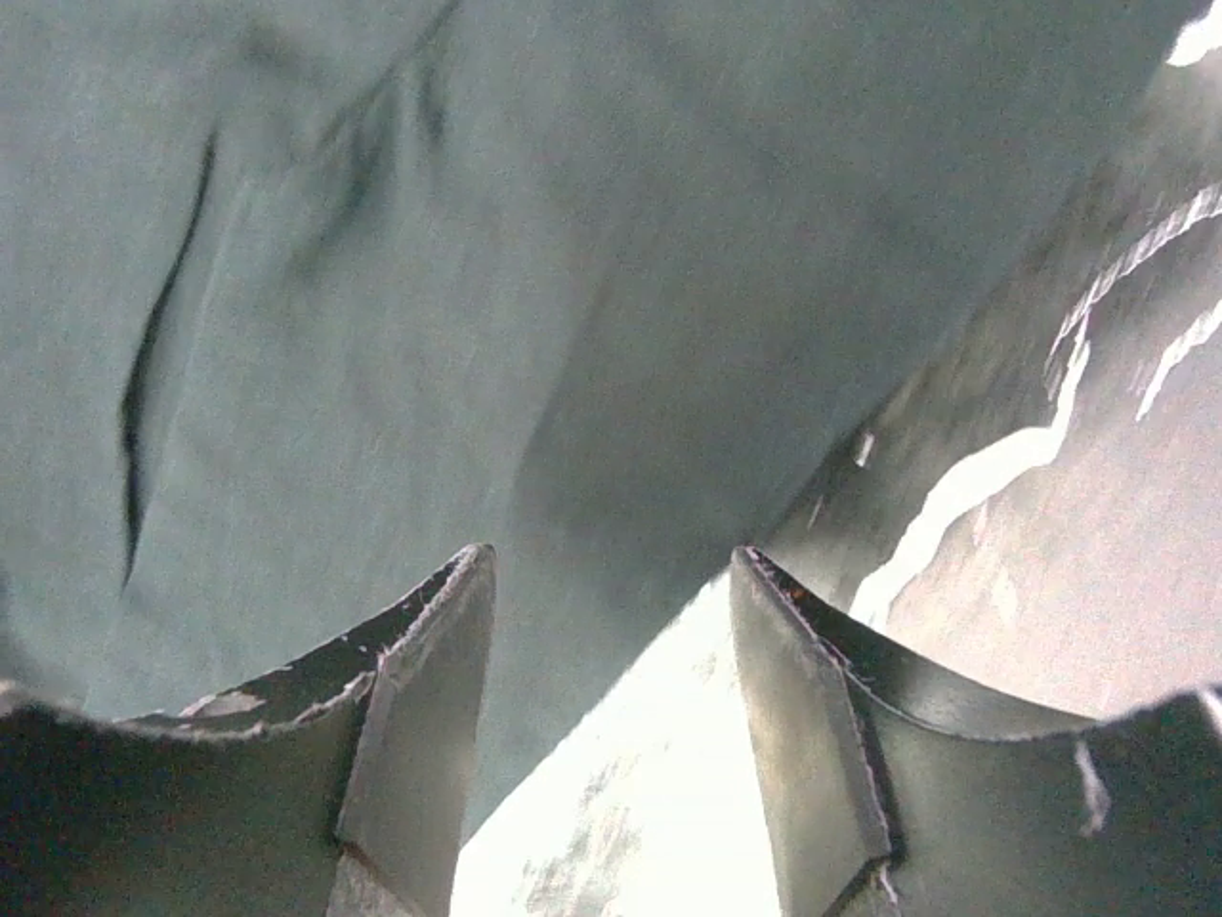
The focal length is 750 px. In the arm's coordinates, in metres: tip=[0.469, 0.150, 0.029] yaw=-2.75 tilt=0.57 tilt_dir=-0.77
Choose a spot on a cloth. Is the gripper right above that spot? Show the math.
Cloth: at (478, 251)
Where the gripper would land: (626, 533)
Offset right in the picture ~ -0.029 m
Offset up in the picture ~ 0.058 m
Picture right, in the arm's axes = (cos(yaw), sin(yaw)) = (cos(-2.75), sin(-2.75)) = (-0.924, -0.382)
Picture up, in the arm's axes = (-sin(yaw), cos(yaw)) = (0.382, -0.924)
Move = offset right * picture right + offset up * picture up = -0.029 * (-0.924, -0.382) + 0.058 * (0.382, -0.924) = (0.049, -0.043) m
New position = tip + move = (0.469, 0.150) + (0.049, -0.043) = (0.518, 0.107) m
Distance to move = sqrt(0.049**2 + (-0.043)**2) = 0.065 m
Lined up (within 0.02 m)? 0.065 >= 0.02, so no
